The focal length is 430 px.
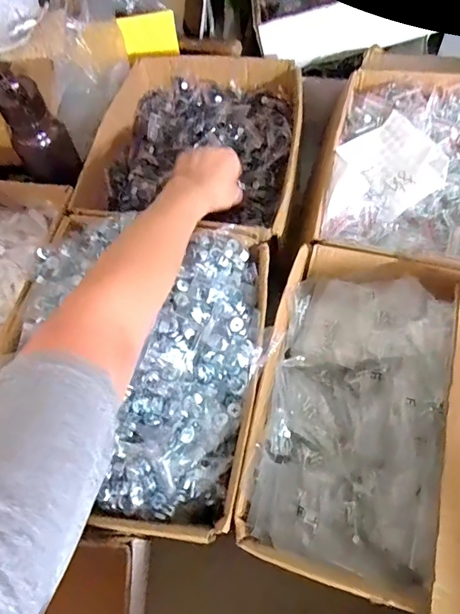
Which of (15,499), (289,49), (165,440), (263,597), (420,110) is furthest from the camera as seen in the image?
(289,49)

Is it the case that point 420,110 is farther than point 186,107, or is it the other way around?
point 186,107

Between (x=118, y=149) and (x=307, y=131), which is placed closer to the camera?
(x=118, y=149)

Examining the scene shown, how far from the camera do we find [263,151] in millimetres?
645

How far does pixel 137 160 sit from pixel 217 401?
399mm

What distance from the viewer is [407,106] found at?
0.596m

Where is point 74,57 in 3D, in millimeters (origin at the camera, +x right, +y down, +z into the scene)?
(-232, -371, 641)

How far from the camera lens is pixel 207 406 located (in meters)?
0.415

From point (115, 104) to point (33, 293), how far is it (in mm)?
336

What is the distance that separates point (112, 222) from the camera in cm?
48.3

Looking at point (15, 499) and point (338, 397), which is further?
point (338, 397)

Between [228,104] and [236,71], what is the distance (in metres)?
0.054

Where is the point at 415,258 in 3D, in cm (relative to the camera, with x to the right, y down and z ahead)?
(19.9, -5.2, 46.2)

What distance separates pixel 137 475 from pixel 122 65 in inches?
22.30

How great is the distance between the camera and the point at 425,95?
1.978 feet

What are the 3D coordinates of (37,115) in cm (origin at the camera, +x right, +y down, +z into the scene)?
(-22.4, -22.2, 50.0)

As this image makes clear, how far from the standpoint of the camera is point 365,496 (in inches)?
16.52

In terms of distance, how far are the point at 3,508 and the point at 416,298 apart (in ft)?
1.376

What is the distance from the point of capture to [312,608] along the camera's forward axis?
43.9cm

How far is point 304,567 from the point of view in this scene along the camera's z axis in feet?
1.158

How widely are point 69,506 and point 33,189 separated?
0.466 m

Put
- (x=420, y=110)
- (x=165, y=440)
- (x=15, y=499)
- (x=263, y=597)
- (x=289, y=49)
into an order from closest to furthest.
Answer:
(x=15, y=499), (x=165, y=440), (x=263, y=597), (x=420, y=110), (x=289, y=49)

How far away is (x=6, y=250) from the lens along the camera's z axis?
0.548 m
